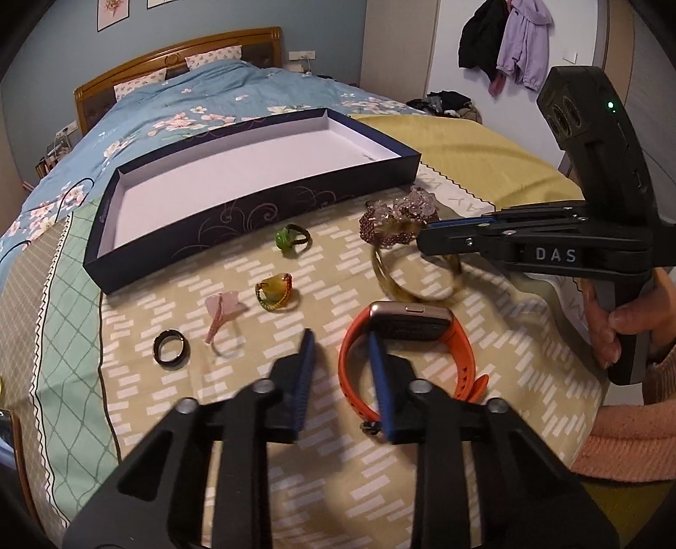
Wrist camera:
Question: Taking the orange watch at [407, 334] as the reference, how far behind it is the blue floral duvet at [190, 106] in depth? Use a full sentence.
Answer: Seen from the camera, the blue floral duvet at [190, 106] lies further off than the orange watch at [407, 334] by about 57.5 centimetres.

Question: Could you figure out which of the dark blue box at [254, 211] and the patterned beige cloth at [296, 465] is farther away? Use a full sentence.
Answer: Of the dark blue box at [254, 211] and the patterned beige cloth at [296, 465], the one with the larger depth is the dark blue box.

Question: For this image, determine the depth of pixel [510, 262]. Tell me briefly.
Answer: Pixel [510, 262] is at a depth of 10.9 centimetres.

Question: Pick the nearer of pixel [182, 271] and pixel [308, 377]. Use a full sentence.
Answer: Of pixel [182, 271] and pixel [308, 377], the shallower in depth is pixel [308, 377].

Question: I'd like to know which is nearer the camera: pixel [219, 120] or pixel [526, 448]. Use a full sentence.
Answer: From the camera's viewpoint, the closer of pixel [219, 120] and pixel [526, 448] is pixel [526, 448].

Question: What's the depth to pixel [164, 401]? Tell me briefly.
Answer: The camera is separated from pixel [164, 401] by 9.8 centimetres.

Question: What depth does the camera see pixel [277, 288] at? Tell me briefly.
Answer: The distance from the camera to pixel [277, 288] is 14.0 centimetres.

